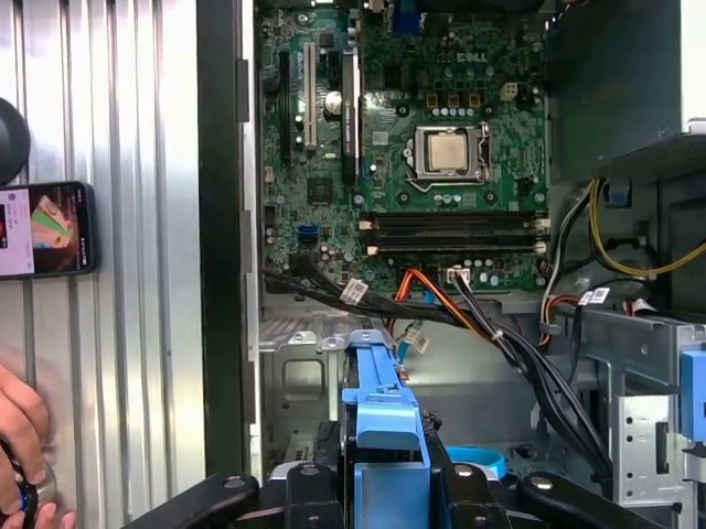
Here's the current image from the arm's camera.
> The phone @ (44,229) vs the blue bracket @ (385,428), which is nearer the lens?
blue bracket
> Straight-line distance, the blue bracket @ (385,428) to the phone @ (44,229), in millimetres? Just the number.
376
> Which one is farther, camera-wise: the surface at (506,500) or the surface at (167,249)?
surface at (167,249)
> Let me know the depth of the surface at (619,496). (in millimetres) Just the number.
234
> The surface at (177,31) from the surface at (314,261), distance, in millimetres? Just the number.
239
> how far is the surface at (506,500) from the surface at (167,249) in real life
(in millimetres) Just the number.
350
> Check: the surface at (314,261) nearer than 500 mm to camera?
Yep
